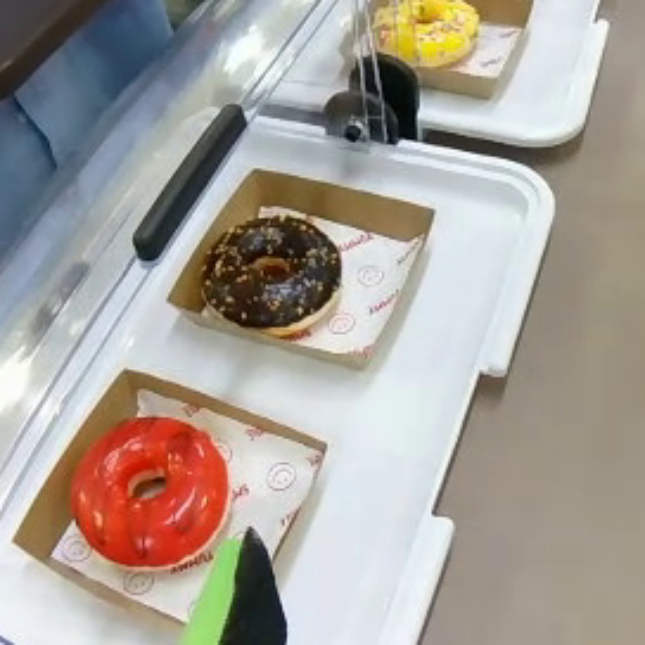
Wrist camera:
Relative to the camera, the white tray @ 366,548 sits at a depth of 45.4 centimeters.
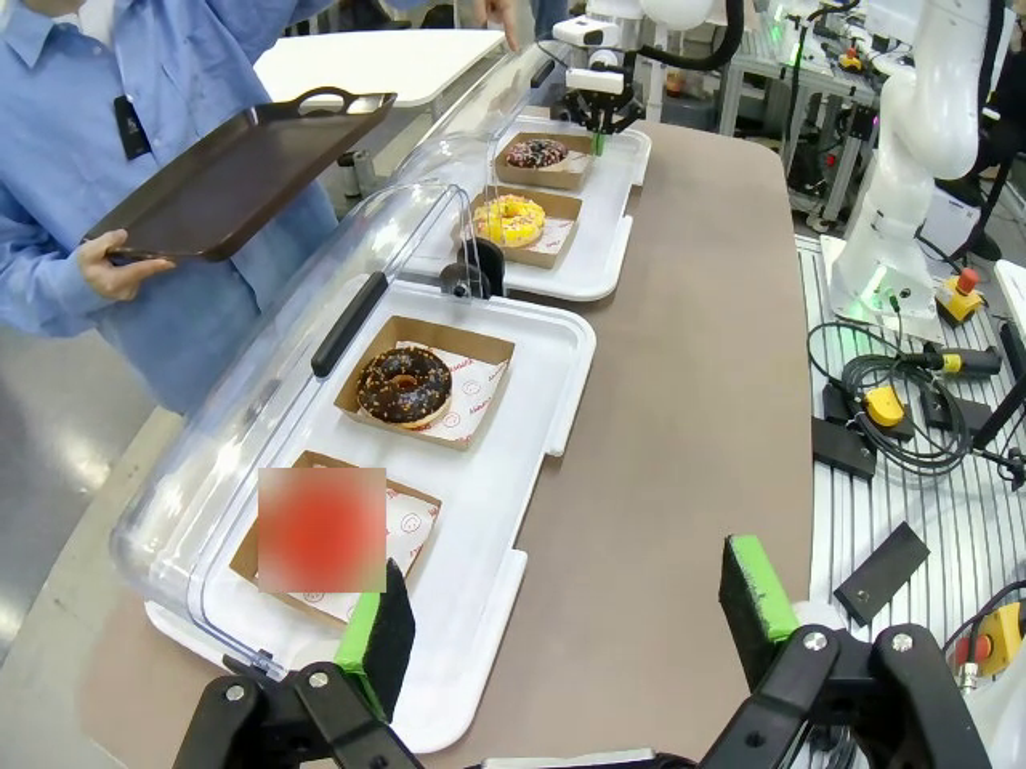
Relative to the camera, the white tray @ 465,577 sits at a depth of 45.2 centimeters.
